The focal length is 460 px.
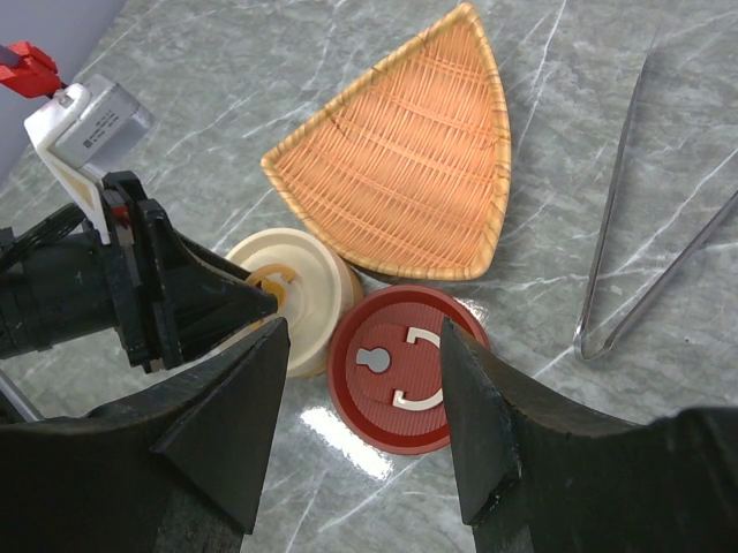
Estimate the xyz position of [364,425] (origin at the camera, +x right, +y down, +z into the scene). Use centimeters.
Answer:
(-0.9, 10.5, 31.2)

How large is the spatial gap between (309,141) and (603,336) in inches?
11.90

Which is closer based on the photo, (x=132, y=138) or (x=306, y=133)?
(x=132, y=138)

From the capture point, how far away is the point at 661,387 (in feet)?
1.038

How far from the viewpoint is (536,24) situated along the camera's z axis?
41.8cm

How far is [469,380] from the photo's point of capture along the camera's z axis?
9.6cm

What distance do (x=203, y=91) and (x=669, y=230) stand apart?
0.497 m

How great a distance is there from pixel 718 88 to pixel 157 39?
614mm

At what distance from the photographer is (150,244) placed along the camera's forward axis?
233mm

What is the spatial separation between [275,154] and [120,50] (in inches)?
13.94

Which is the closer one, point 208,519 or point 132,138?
point 208,519

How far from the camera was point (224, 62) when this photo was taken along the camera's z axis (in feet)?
1.732

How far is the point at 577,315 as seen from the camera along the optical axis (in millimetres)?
345

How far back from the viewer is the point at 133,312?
0.781 feet

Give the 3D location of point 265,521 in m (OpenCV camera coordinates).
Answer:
(-0.094, 0.207, 0.376)

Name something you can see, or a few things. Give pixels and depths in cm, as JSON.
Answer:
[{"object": "wicker basket", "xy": [404, 173], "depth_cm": 41.3}]

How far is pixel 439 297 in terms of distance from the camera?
31.2cm

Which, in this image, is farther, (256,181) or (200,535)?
(256,181)
